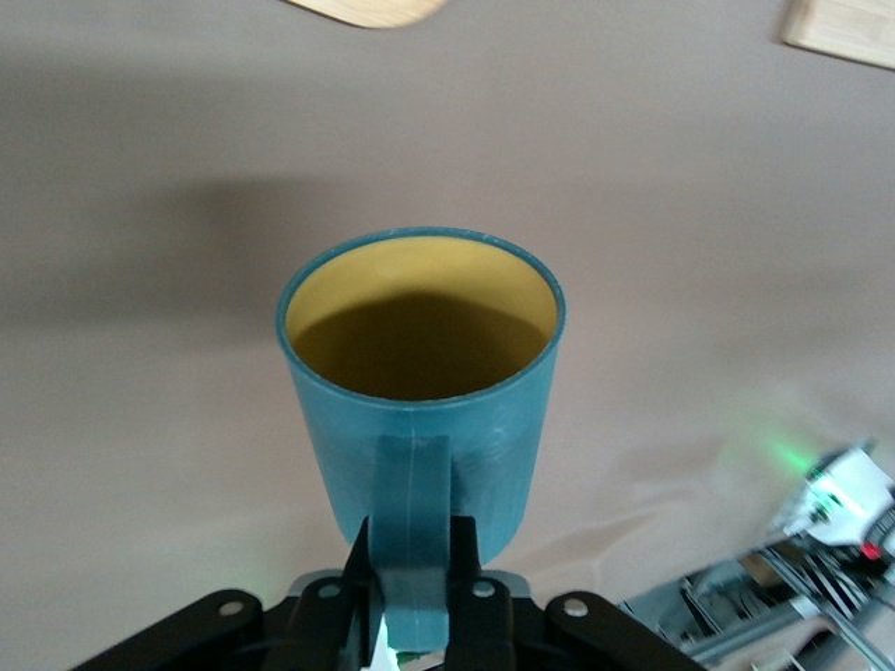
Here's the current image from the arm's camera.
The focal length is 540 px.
Looking at the cup at pixel (417, 334), how wide is it? (Unit: cm) Round it.
Answer:
7 cm
